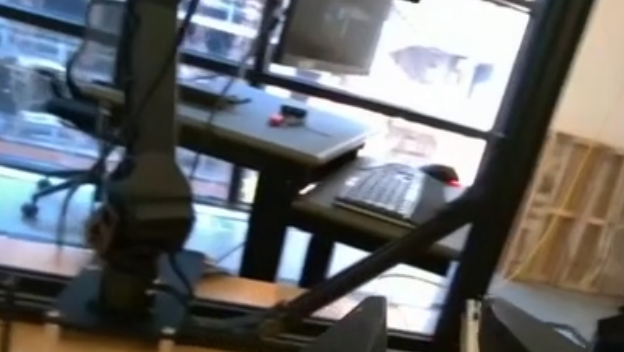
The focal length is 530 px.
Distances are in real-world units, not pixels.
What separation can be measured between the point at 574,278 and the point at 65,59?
3395mm

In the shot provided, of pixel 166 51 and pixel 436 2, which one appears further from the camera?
pixel 436 2

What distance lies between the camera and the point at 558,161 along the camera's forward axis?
317.6 cm

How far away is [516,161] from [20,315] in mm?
533

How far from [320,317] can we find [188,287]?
16.0 cm

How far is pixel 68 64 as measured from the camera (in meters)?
3.057

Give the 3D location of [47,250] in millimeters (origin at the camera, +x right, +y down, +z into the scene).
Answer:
(-321, 94, 684)

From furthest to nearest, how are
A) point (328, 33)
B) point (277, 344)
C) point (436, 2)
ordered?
point (436, 2)
point (328, 33)
point (277, 344)

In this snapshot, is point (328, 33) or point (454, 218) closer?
point (454, 218)

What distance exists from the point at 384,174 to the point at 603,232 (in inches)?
110.79

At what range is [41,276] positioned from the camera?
60.9 centimetres

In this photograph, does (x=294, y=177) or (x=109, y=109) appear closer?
(x=294, y=177)

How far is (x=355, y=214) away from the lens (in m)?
0.924

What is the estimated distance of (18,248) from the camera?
67.3 cm

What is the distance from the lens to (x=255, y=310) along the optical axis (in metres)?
0.635

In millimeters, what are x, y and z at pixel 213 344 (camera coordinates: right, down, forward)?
(-106, 184, 573)

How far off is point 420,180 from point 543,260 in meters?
2.580

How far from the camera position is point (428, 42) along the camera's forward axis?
2950 mm

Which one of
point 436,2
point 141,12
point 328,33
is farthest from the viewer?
point 436,2

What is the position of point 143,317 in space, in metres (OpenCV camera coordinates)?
(-0.174, 0.149, 0.563)

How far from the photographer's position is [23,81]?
3042 mm

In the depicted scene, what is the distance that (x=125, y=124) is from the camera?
524 mm

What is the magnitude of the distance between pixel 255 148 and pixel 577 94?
255.7cm
